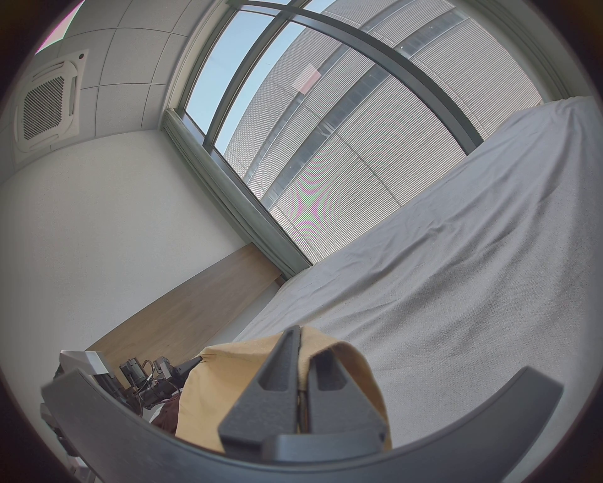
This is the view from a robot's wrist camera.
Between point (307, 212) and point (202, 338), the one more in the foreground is point (202, 338).
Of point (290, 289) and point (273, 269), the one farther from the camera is point (273, 269).
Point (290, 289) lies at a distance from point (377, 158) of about 992 millimetres.
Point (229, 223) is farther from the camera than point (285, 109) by 462 millimetres.
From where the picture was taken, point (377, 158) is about 876 millimetres away.
